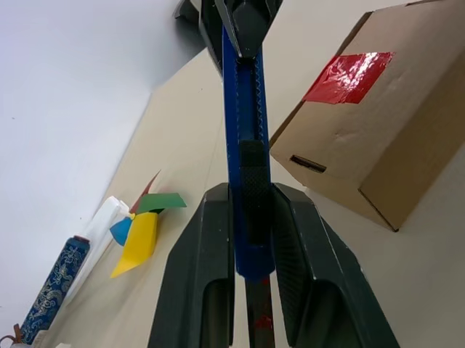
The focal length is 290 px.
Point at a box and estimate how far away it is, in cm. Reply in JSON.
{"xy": [375, 130], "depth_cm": 15.1}
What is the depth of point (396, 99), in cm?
15.2
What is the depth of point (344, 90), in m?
0.181
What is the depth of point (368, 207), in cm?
16.0
